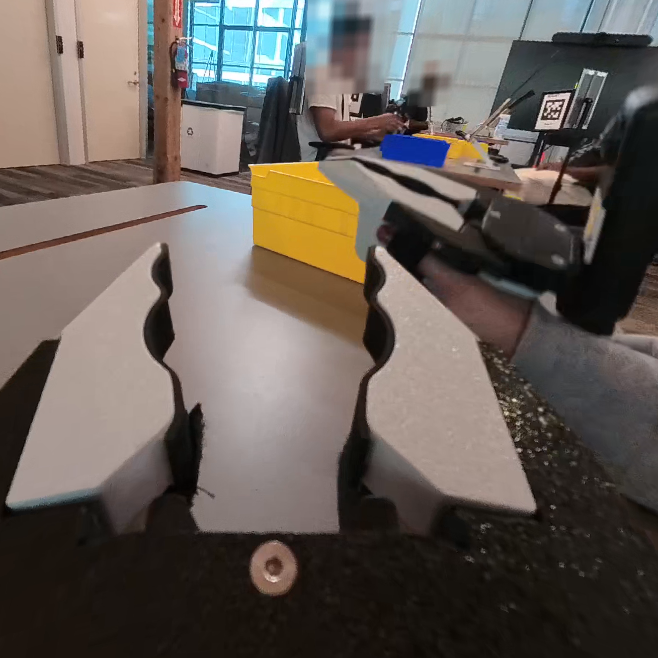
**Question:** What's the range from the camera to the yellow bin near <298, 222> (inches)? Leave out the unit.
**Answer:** 18.6

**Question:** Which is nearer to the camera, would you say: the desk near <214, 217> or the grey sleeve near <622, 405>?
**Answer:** grey sleeve

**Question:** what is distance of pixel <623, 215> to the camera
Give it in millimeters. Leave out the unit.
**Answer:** 210

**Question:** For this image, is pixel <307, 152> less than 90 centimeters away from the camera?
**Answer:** no

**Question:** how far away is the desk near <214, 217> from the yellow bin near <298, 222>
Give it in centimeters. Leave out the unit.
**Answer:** 21.4

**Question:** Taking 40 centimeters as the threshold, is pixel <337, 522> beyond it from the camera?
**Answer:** no

